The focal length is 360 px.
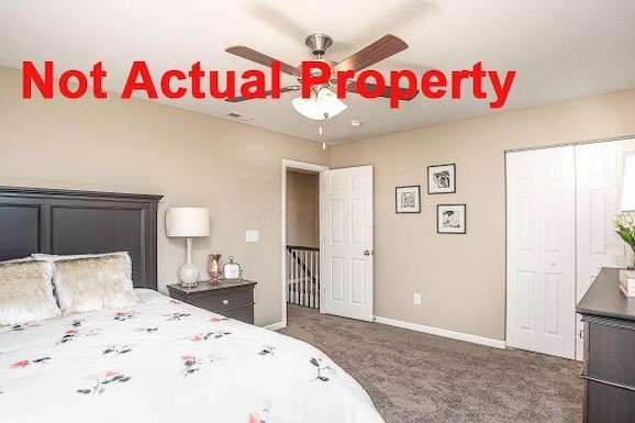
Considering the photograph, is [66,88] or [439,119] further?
[439,119]

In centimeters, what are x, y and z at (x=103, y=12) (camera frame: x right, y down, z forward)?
(-115, -107, 197)

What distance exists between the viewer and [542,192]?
3.46 metres

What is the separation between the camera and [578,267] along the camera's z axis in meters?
3.25

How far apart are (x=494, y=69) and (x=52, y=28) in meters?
2.88

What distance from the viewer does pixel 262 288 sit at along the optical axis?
421cm

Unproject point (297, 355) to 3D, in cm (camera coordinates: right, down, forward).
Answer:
(-9, 63, 156)

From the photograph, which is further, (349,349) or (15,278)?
(349,349)

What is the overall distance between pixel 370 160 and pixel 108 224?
311 cm

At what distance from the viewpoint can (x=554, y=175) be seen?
3.39 meters

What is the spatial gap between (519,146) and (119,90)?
12.3 feet

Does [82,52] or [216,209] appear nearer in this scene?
[82,52]

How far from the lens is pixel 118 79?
2857 mm

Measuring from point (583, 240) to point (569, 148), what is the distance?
852 mm

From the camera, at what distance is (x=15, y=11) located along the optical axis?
1965 millimetres

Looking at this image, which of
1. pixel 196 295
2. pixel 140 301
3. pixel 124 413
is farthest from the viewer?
pixel 196 295

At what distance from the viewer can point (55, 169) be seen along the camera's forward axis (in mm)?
2792

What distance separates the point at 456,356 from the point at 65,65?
403cm

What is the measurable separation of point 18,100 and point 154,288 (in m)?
1.74

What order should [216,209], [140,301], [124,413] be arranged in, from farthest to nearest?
[216,209], [140,301], [124,413]

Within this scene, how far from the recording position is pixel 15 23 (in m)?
2.08

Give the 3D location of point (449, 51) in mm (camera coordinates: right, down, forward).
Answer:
(872, -1054, 2358)

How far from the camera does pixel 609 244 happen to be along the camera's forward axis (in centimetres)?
309
